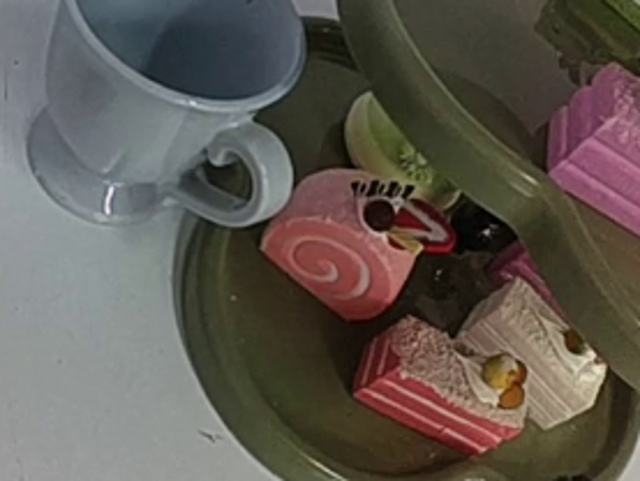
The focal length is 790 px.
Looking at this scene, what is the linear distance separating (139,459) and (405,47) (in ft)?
0.540

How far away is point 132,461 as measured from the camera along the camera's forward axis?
0.263m

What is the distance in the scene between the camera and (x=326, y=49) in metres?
0.397

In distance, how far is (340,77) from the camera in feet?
1.317

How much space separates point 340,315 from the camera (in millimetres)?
332

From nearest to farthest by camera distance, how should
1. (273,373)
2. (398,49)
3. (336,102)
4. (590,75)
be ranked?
(398,49) < (590,75) < (273,373) < (336,102)

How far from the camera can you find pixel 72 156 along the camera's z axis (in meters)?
0.287

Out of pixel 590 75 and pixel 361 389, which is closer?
pixel 590 75

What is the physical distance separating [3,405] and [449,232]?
177 millimetres

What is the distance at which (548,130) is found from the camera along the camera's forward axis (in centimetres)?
25.1

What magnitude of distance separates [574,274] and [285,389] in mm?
129

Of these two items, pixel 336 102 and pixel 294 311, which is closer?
pixel 294 311

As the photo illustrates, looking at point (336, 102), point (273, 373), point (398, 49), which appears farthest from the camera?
point (336, 102)

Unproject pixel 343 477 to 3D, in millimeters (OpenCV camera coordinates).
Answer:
(10, 89, 288)

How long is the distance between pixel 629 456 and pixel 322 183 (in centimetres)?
21.2

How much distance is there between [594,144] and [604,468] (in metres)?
0.195

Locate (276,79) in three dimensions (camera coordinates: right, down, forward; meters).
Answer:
(-0.014, -0.052, 0.253)

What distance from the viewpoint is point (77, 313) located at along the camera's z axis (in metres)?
0.279

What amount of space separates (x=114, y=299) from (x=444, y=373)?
13.1 cm

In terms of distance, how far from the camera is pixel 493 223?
354 mm

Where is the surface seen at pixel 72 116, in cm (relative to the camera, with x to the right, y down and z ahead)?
(-8.3, -4.1, 25.3)

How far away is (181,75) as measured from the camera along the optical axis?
0.300 meters

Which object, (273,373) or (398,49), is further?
(273,373)
